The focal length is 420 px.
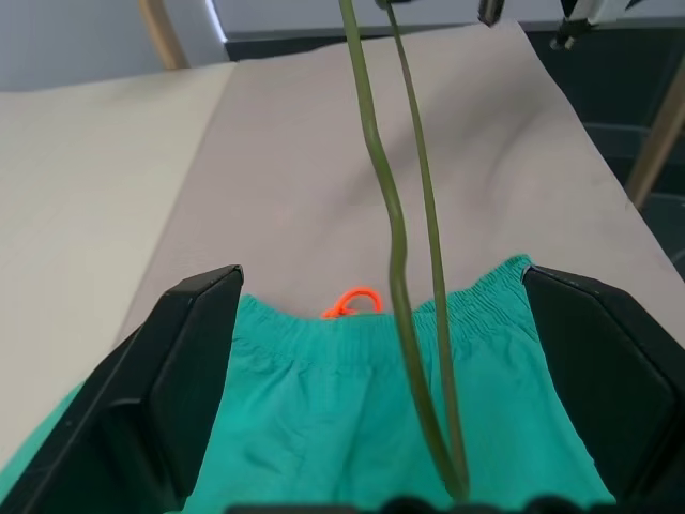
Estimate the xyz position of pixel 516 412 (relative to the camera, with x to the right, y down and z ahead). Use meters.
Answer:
(0.088, 0.079, 0.211)

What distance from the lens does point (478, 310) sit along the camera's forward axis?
0.835 feet

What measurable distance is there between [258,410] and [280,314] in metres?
0.061

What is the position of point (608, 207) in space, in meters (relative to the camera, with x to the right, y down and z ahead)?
(0.196, -0.037, 0.305)

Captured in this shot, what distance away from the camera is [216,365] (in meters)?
0.084

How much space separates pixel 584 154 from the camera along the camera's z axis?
0.348 metres

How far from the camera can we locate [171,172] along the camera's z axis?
0.431 m

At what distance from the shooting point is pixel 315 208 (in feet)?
1.172

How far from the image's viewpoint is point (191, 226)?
368 millimetres

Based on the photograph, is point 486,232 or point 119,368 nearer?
point 119,368

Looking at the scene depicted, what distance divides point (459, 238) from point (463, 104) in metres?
0.188

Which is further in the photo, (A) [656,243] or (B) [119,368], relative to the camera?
(A) [656,243]

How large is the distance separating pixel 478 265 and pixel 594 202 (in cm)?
10.7

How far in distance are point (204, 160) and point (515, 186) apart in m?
0.301

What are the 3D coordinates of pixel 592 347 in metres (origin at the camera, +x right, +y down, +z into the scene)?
(0.046, 0.017, 0.077)

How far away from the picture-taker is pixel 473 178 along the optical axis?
1.145ft

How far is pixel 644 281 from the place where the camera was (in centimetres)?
26.0

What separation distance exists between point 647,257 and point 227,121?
1.389 ft

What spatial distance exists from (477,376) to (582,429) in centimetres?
15.0

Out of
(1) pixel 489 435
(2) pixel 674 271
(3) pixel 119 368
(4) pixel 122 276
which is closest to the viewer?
(3) pixel 119 368

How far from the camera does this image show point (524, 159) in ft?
1.166

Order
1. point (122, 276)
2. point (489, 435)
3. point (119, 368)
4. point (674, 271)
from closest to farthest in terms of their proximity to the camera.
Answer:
1. point (119, 368)
2. point (489, 435)
3. point (674, 271)
4. point (122, 276)

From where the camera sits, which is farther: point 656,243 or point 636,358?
point 656,243
